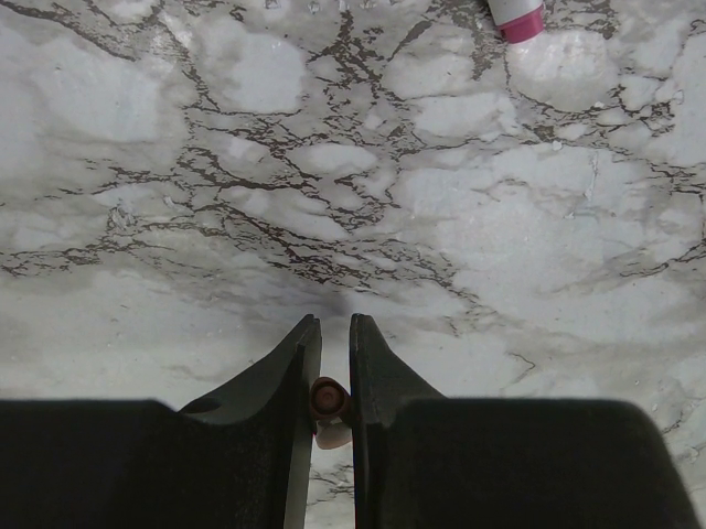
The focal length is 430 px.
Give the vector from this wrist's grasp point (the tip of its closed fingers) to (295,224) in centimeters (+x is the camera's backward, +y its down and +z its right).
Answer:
(0.7, -3.4, -1.3)

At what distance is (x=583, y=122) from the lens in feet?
0.466

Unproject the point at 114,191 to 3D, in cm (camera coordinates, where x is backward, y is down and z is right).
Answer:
(-12.9, -2.4, -7.3)

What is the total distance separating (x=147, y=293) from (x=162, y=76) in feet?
0.226

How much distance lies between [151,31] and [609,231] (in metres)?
0.165

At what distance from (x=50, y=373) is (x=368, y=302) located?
0.381 feet

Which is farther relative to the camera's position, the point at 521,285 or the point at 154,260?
the point at 521,285

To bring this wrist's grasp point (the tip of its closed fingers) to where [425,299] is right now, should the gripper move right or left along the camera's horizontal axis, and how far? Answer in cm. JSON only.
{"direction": "right", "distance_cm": 3.3}

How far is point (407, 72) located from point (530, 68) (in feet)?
0.127

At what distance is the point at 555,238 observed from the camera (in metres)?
0.160

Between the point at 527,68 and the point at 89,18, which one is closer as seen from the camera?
the point at 89,18

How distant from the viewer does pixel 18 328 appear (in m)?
0.143

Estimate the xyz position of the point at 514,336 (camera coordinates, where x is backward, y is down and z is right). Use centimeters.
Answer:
(-17.7, 2.7, 6.5)

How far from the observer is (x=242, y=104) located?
0.124 meters

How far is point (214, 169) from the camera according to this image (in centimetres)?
13.1

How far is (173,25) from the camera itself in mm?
113

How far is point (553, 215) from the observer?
0.510 ft

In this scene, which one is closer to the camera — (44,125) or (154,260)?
(44,125)

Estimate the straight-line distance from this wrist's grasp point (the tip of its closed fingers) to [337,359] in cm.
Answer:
2.5

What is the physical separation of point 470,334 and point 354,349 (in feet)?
0.256

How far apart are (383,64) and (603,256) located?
0.112 meters

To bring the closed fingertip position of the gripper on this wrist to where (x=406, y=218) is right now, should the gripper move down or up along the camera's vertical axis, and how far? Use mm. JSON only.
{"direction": "up", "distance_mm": 36}

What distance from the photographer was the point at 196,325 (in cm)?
15.3

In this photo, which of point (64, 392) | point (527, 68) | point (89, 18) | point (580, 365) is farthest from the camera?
point (580, 365)

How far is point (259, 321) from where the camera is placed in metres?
0.156

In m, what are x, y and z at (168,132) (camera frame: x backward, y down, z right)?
(-0.124, -0.040, -0.055)

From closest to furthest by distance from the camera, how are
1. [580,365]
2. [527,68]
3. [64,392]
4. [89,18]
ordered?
[89,18]
[527,68]
[64,392]
[580,365]
